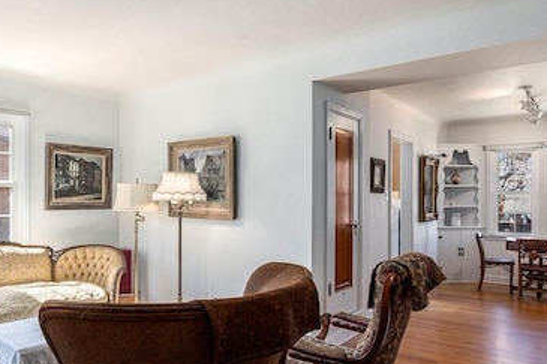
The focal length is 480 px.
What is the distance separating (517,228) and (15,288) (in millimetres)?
6951

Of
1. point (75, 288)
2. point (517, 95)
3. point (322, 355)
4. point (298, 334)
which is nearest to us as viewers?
point (298, 334)

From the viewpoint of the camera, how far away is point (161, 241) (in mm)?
5188

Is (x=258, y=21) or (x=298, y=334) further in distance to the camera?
(x=258, y=21)

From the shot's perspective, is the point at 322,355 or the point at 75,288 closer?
the point at 322,355

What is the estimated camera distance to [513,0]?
3.27 meters

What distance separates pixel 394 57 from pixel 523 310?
144 inches

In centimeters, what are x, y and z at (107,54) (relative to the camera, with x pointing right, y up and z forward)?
(-144, 110, 399)

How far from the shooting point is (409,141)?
265 inches

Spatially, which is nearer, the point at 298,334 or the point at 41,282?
the point at 298,334

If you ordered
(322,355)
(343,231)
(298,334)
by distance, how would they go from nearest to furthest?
1. (298,334)
2. (322,355)
3. (343,231)

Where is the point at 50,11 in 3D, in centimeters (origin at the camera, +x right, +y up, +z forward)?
(-148, 113, 302)

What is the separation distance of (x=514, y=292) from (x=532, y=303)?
0.62 m

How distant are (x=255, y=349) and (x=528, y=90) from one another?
216 inches

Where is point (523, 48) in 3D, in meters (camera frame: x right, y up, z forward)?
(1.62, 0.87, 3.44)

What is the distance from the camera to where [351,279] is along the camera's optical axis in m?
4.97

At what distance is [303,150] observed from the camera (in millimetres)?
4221

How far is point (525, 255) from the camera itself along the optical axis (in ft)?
21.5

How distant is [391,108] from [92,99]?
11.9ft

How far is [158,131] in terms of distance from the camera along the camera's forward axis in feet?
17.3

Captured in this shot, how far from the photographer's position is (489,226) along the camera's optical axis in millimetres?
7746

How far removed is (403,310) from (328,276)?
6.79ft

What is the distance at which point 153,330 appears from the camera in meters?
1.12
